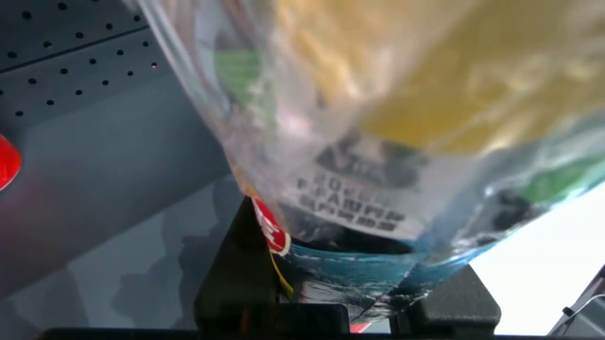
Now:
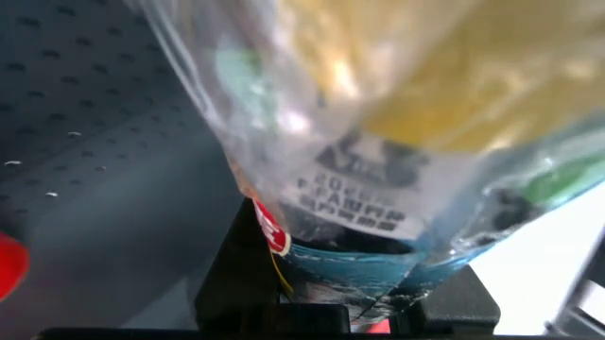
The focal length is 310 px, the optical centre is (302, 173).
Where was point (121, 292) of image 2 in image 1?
[115, 201]
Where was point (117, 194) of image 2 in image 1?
[122, 108]
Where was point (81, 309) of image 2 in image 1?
[72, 213]
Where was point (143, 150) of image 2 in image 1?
[153, 70]
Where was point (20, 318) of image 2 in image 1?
[7, 213]
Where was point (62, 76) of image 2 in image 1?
out of view
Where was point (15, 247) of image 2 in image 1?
[9, 144]
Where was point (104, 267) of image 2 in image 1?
[100, 176]
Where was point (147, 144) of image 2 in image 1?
[158, 64]
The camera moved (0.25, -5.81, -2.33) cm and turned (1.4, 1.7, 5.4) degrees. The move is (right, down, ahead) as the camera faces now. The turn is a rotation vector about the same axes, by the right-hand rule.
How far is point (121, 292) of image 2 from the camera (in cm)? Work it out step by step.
In image 1: (115, 201)
Lens distortion: small
Corrected for the turn = (115, 201) rotated by (-1.4, -1.7, -5.4) degrees = (106, 228)
Shift in y = 228 − 292 = -64 px
Pixels from centre = 228 − 173 = 55 px
Depth = (focal length × move down − pixels from centre × move ahead) ÷ shift = (310 × (-5.81) − 55 × (-2.33)) ÷ (-64) = (-1801.1 − (-128.15)) ÷ (-64) = -1672.95 ÷ (-64) = 26.1 cm
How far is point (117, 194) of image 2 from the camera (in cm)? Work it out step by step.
In image 1: (122, 108)
Lens distortion: small
Corrected for the turn = (122, 108) rotated by (-1.4, -1.7, -5.4) degrees = (105, 133)
Shift in y = 133 − 194 = -61 px
Pixels from centre = 133 − 173 = -40 px
Depth = (focal length × move down − pixels from centre × move ahead) ÷ shift = (310 × (-5.81) − (-40) × (-2.33)) ÷ (-61) = (-1801.1 − 93.2) ÷ (-61) = -1894.3 ÷ (-61) = 31.1 cm
